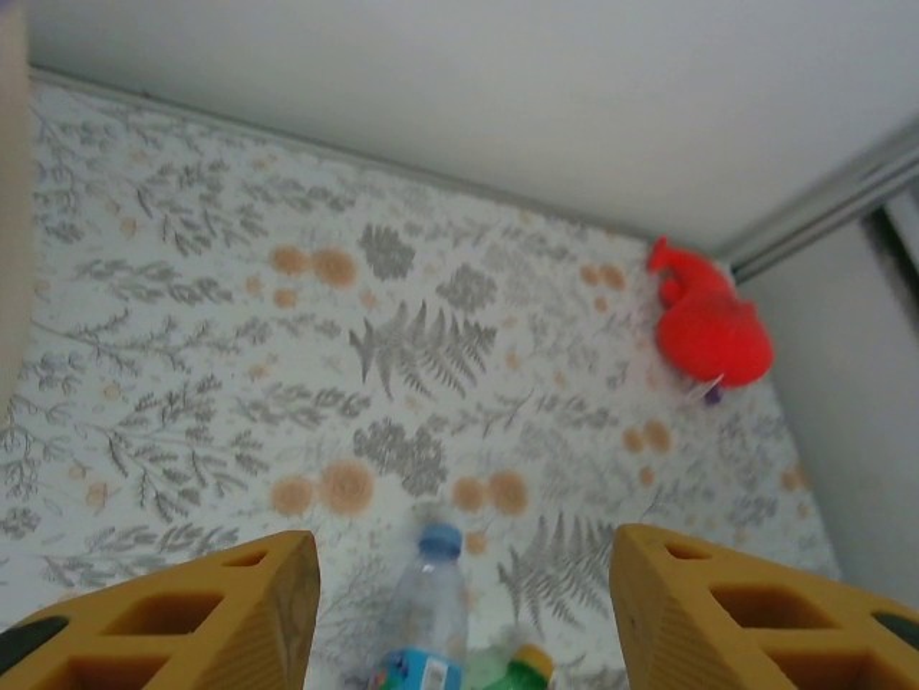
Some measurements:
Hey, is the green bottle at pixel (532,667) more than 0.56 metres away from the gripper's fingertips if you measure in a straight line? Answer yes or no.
No.
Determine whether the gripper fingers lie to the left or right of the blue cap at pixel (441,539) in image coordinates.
Right.
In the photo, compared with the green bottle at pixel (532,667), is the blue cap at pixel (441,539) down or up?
Up.
